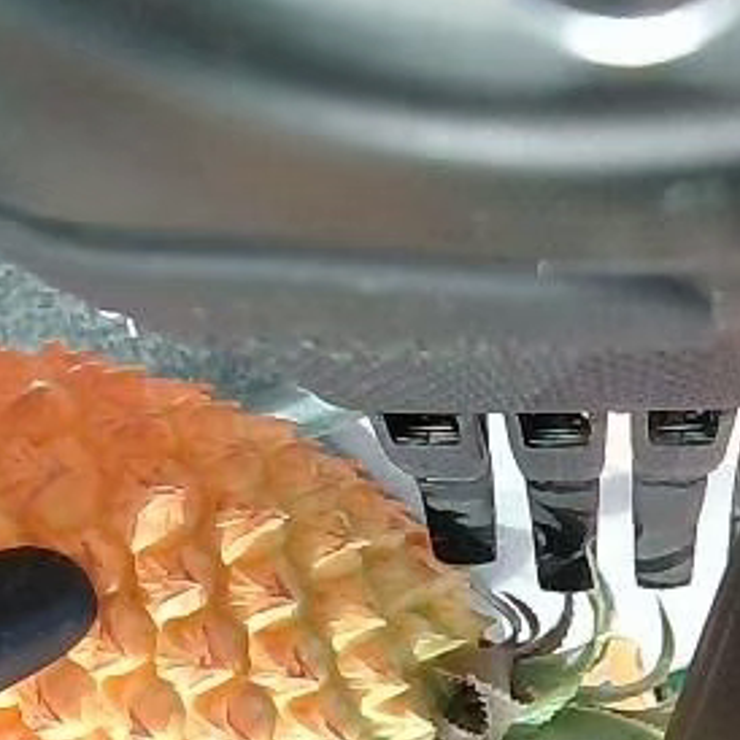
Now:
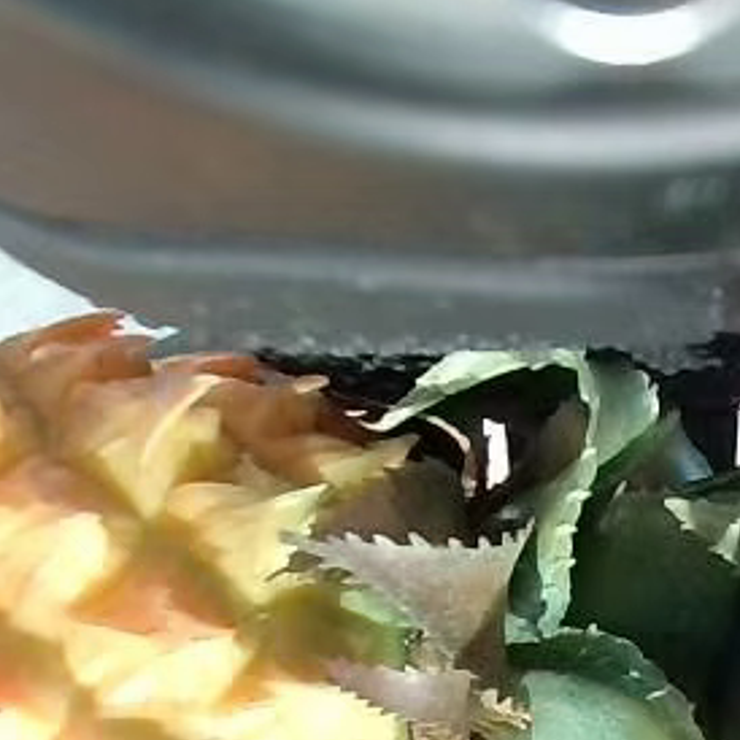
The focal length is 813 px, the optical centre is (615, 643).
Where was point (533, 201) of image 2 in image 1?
on the gripper
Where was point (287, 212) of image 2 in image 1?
on the gripper
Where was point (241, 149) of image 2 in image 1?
on the gripper
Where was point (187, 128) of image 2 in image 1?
on the gripper
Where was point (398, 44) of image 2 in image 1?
on the gripper
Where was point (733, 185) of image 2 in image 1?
on the gripper
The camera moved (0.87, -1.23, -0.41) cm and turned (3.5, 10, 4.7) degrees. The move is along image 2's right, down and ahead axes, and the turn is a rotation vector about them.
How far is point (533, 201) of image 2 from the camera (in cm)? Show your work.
Same point in image 1: it moves with the camera, so can't triangulate
Estimated depth ≈ 4.6 cm
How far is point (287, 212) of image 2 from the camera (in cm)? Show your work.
Same point in image 1: it moves with the camera, so can't triangulate
Estimated depth ≈ 4.6 cm
